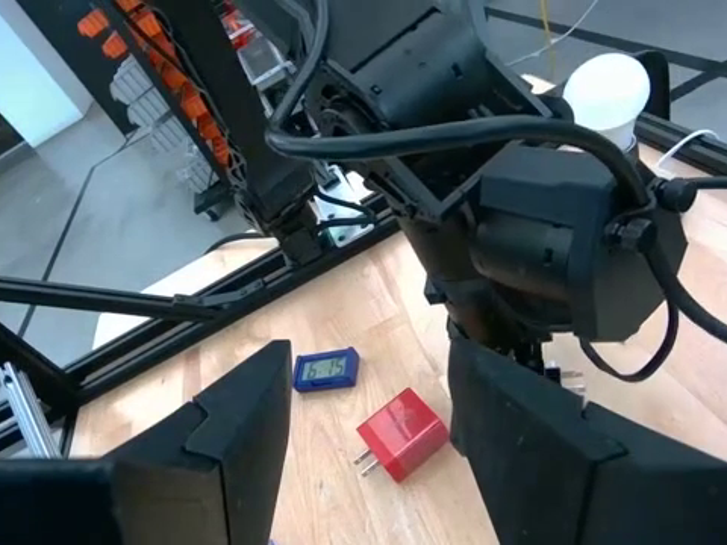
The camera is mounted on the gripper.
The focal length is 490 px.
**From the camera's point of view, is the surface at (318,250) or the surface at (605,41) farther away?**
The surface at (605,41).

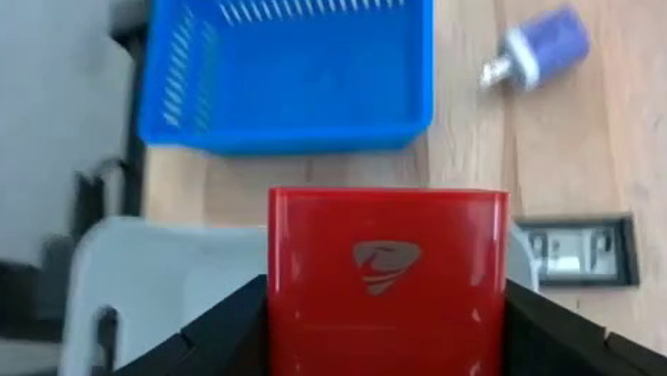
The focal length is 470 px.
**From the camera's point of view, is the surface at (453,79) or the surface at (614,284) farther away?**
The surface at (453,79).

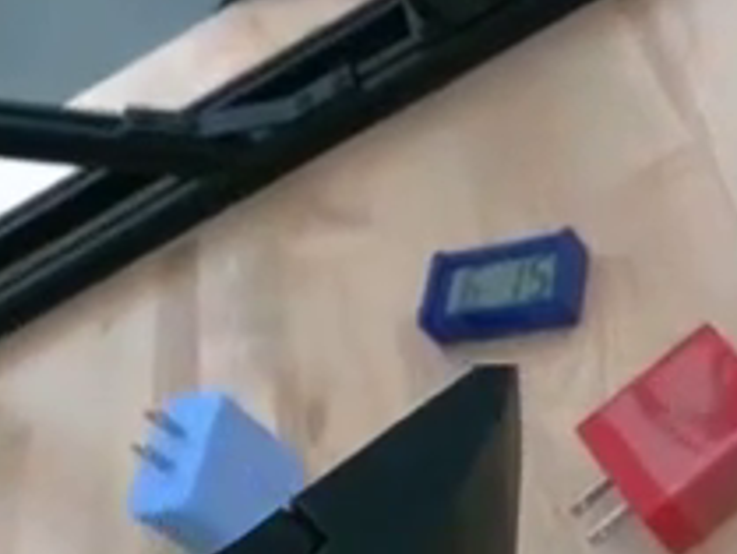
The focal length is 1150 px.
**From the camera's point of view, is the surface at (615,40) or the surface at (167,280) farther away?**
The surface at (167,280).

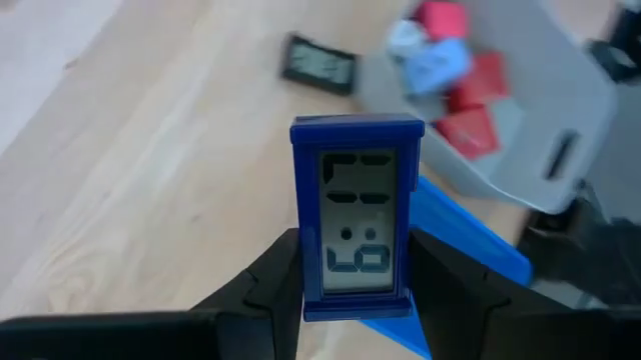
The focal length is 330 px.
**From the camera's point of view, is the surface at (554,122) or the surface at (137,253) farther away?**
The surface at (554,122).

